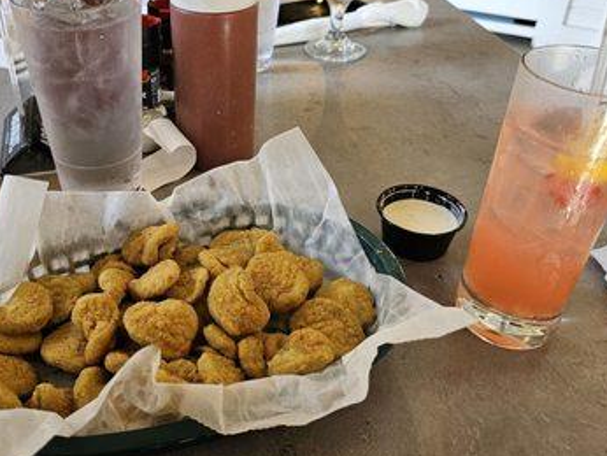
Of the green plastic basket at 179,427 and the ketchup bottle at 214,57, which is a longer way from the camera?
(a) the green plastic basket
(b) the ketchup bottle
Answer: b
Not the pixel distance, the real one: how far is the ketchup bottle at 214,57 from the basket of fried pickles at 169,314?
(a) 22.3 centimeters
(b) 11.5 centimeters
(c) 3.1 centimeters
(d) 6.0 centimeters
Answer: a
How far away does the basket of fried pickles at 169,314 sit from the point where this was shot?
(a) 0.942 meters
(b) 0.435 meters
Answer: b
